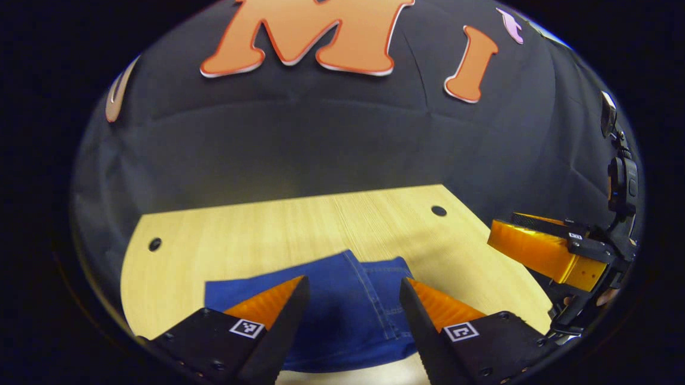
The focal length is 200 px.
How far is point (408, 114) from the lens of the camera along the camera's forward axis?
399mm

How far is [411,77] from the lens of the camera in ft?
1.07

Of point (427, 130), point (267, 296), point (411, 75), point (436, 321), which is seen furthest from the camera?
point (427, 130)

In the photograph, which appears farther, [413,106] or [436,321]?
[413,106]

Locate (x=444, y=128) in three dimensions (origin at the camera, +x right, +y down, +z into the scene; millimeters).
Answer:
(278, -208, 451)

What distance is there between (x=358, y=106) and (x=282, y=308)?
39.8 cm

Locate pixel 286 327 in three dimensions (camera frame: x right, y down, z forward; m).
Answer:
(-0.036, 0.090, 0.084)

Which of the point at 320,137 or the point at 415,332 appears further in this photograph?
the point at 320,137

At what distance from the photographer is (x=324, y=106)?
0.35 metres

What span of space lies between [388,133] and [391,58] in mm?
210

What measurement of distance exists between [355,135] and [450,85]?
0.29 meters

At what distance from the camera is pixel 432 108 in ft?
1.29

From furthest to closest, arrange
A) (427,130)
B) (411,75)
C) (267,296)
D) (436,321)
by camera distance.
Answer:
(427,130) → (411,75) → (267,296) → (436,321)

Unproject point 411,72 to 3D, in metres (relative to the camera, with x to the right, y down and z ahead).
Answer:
(0.138, -0.294, 0.315)

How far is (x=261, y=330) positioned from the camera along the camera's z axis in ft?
0.20

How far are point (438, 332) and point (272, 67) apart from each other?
42.1cm

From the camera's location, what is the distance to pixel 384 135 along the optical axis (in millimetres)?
436

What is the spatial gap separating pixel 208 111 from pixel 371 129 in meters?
0.35

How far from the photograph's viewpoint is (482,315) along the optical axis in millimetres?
65

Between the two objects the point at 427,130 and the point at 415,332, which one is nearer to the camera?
the point at 415,332

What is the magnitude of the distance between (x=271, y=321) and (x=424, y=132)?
522mm

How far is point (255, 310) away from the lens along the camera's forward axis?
86mm

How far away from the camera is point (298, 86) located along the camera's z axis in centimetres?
30.1
